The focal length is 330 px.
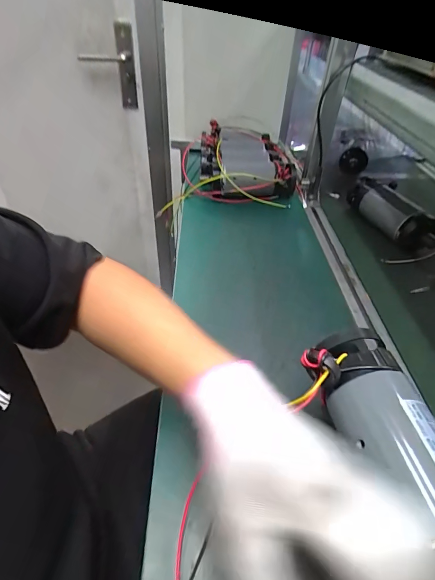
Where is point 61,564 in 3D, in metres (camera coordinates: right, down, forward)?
(-0.138, 0.244, 0.294)

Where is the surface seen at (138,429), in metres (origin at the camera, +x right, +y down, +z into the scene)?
(-0.122, 0.215, 0.511)

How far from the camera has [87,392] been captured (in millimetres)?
521

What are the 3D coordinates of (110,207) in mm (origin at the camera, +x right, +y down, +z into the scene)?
(-405, -311, 1254)

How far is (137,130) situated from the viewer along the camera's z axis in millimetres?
1054

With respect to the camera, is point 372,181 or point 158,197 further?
point 158,197

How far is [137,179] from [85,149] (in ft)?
0.626

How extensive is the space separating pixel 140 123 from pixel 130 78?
0.120 m

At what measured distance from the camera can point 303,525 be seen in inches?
6.19

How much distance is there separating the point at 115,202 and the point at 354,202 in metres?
0.834

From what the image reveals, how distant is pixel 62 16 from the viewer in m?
0.870

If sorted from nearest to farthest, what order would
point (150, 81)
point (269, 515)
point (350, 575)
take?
point (350, 575), point (269, 515), point (150, 81)

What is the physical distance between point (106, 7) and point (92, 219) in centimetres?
65.5

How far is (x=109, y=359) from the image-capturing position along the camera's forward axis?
515 mm

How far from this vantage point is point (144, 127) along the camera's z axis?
1.046 meters

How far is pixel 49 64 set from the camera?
940 millimetres

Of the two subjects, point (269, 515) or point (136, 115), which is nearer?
point (269, 515)

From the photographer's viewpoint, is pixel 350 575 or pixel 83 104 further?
pixel 83 104

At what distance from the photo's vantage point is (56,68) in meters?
0.945

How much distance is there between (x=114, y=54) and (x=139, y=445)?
0.983 meters

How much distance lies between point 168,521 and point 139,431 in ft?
0.662

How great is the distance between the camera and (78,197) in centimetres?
122.9

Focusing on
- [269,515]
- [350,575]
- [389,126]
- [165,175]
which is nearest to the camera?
[350,575]
